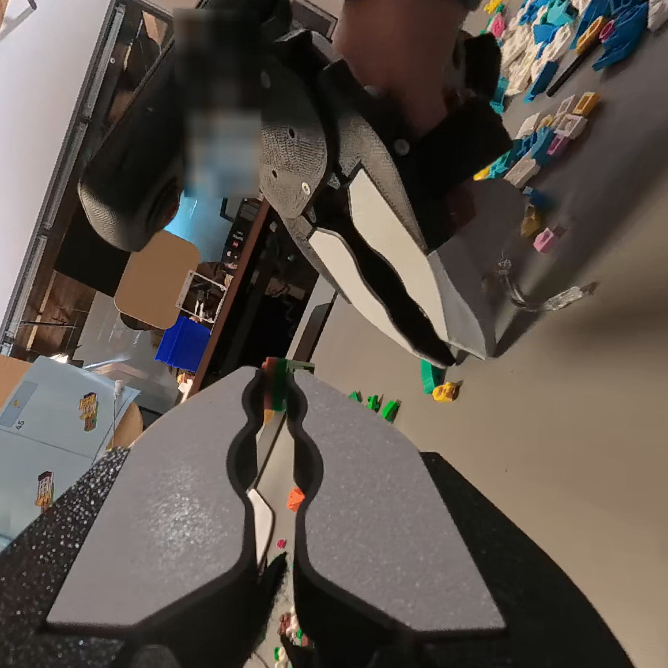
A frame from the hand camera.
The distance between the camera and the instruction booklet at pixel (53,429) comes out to 0.431 m.
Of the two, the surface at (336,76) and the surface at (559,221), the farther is the surface at (559,221).
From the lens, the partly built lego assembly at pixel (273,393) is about 0.133 m away.
